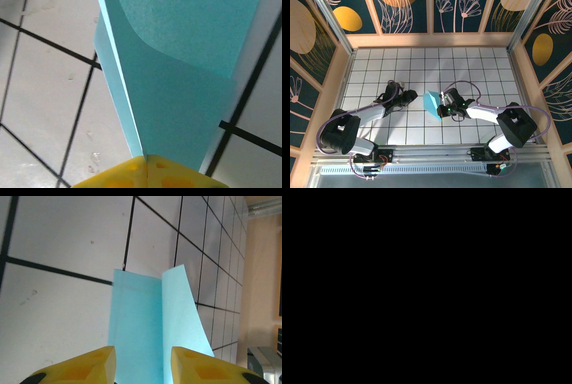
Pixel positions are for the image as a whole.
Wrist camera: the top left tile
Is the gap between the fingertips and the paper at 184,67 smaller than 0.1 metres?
yes
